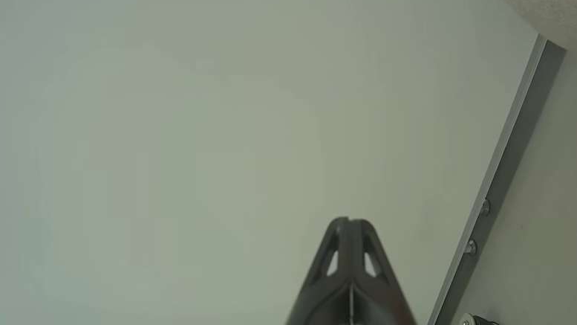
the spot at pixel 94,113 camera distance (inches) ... 25
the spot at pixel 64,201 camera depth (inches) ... 27
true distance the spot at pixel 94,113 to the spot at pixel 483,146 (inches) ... 27
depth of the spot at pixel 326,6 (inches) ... 22
